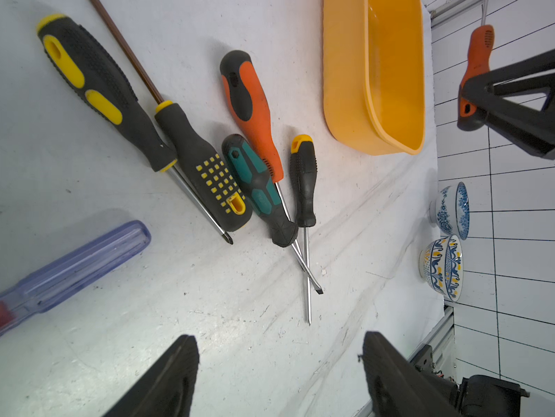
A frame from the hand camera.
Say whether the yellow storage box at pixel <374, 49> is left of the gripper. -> no
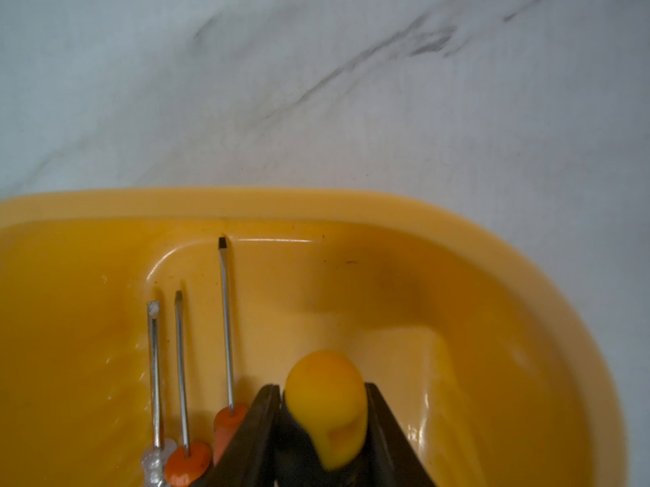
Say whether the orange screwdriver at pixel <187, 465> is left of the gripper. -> yes
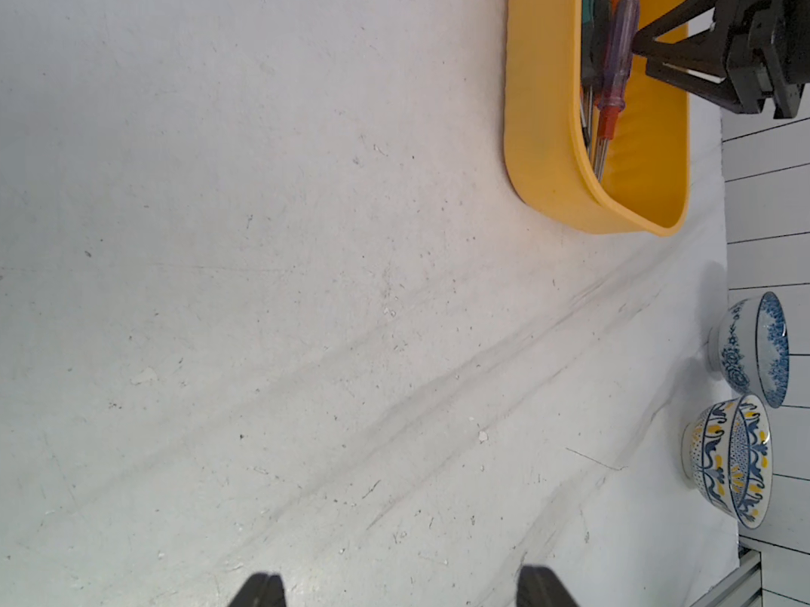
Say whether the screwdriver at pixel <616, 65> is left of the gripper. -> no
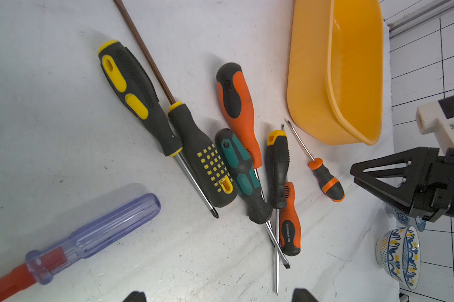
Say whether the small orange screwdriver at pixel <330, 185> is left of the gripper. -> no
